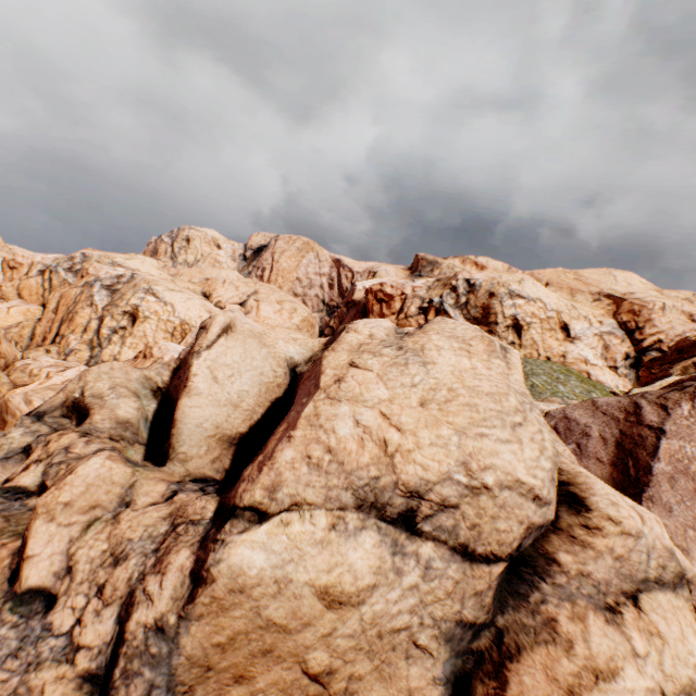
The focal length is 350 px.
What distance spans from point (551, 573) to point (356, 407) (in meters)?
2.12

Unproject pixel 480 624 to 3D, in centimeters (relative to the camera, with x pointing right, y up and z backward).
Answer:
(107, -224, -281)

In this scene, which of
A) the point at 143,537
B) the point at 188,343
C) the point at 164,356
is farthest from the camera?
the point at 188,343

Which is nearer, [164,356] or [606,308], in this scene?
[164,356]

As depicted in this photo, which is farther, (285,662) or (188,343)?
(188,343)

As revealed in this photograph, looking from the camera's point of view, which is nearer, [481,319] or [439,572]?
[439,572]

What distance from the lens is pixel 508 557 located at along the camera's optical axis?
9.19 ft

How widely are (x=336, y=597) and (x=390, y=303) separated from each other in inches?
2482

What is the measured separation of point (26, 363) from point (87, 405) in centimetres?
3594

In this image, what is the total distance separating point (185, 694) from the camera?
9.18ft

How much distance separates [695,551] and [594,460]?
139 centimetres

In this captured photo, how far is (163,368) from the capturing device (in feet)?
24.1

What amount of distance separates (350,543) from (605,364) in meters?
67.2

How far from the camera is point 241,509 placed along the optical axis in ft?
10.1

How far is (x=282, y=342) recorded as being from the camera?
258 inches

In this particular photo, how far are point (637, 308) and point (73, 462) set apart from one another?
71779mm

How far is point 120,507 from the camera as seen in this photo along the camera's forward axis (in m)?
3.98

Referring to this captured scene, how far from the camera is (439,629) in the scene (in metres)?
2.77

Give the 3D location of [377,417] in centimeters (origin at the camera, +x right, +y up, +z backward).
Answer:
(29, -66, -332)

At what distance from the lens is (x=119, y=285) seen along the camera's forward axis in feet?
151

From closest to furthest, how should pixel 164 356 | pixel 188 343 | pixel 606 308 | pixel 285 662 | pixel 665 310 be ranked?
pixel 285 662 → pixel 164 356 → pixel 188 343 → pixel 665 310 → pixel 606 308

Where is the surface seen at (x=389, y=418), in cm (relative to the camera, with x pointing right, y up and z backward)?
(39, -66, -328)

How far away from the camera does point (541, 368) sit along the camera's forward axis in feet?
167
